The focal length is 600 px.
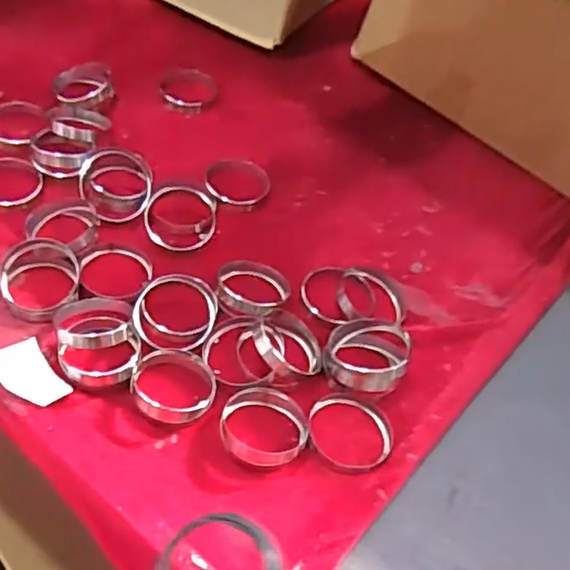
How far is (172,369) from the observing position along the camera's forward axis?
52.1 cm

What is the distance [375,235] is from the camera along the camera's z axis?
698 mm

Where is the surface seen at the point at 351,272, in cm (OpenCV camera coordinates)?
(6.0, -0.6, 61.9)

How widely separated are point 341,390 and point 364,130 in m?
0.383

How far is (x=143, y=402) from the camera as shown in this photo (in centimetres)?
47.9

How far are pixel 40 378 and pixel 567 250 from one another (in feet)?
1.857

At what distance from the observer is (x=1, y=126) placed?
0.682m

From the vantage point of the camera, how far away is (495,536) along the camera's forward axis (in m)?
0.496

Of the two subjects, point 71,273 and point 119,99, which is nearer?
point 71,273

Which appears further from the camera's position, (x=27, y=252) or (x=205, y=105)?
(x=205, y=105)

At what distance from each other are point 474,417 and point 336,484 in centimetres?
15.7

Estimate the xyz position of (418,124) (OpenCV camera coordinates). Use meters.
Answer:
(0.150, -0.180, 0.829)

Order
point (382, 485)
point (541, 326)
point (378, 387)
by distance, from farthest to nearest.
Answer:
point (541, 326)
point (378, 387)
point (382, 485)

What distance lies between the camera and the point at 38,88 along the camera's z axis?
2.453ft

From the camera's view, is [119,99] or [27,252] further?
[119,99]

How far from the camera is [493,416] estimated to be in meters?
0.574

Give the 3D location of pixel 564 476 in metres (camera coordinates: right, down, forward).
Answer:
(0.239, 0.170, 0.549)

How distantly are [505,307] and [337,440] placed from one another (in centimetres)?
24.3

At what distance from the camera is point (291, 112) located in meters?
0.813

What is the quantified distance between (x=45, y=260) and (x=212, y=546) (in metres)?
0.314

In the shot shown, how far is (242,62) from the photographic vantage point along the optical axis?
33.25 inches

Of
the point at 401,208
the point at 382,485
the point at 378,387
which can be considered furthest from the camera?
the point at 401,208

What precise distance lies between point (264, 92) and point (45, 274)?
0.397 metres
